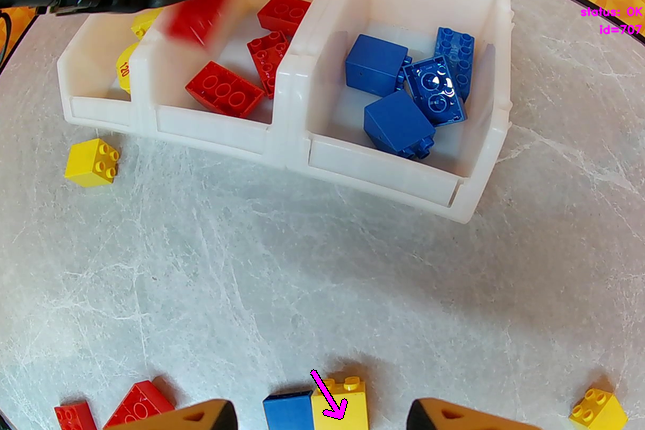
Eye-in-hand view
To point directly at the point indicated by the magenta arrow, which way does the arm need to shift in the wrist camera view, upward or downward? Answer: down
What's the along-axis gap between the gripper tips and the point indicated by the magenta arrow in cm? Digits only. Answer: 6
